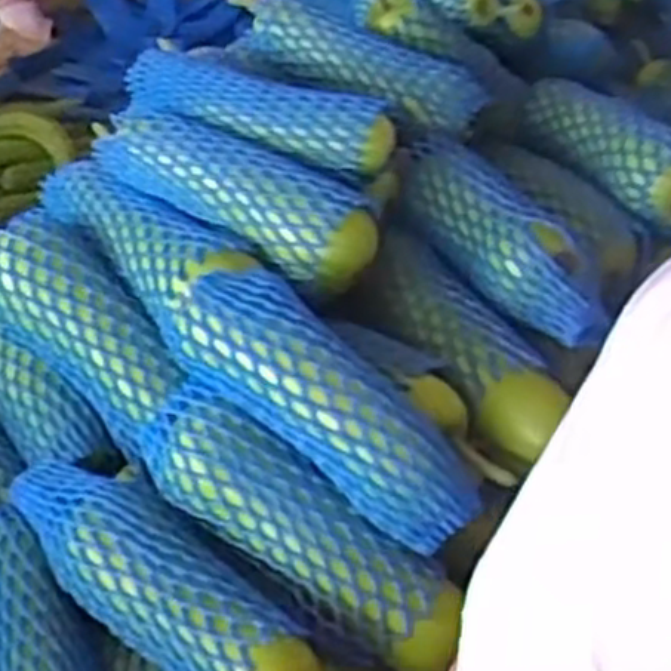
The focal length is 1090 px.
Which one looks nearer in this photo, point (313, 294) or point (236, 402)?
point (236, 402)

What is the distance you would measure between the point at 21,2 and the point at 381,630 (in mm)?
1580

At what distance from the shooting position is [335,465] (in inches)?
26.35

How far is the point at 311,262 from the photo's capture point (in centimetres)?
74.9

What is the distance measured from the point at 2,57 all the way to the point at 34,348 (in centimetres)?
131.6

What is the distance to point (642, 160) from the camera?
836mm

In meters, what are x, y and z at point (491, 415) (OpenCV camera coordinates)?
(0.102, 0.052, 0.727)

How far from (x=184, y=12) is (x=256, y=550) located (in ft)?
4.837

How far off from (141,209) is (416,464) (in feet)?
1.002

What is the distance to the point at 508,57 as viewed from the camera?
102.1 cm

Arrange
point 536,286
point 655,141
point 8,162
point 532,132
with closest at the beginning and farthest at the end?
point 536,286
point 655,141
point 532,132
point 8,162

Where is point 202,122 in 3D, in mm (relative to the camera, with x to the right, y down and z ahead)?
(-101, -161, 814)

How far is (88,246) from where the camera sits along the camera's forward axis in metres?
0.819

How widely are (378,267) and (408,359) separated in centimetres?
10.0

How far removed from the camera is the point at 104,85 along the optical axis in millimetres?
1836

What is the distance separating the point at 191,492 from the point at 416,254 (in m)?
0.267

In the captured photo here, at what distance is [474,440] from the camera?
0.727 metres

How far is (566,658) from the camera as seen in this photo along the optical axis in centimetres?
37.8

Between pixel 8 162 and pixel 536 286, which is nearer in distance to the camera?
pixel 536 286

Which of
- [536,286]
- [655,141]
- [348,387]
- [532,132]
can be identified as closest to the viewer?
[348,387]

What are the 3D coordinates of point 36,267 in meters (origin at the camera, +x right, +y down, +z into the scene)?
(-0.218, -0.050, 0.784)

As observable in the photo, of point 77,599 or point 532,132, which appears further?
point 532,132

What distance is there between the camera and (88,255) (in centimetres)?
80.8
